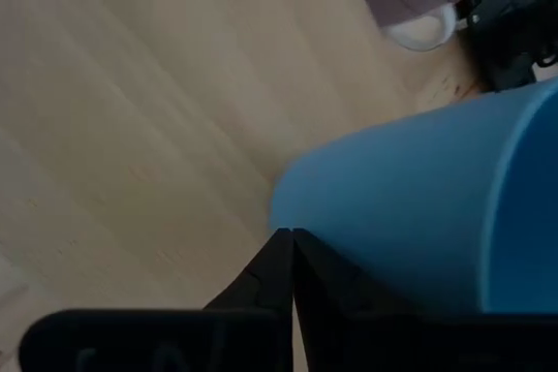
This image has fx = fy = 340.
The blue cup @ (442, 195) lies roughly 5.1 centimeters from the fingertips.
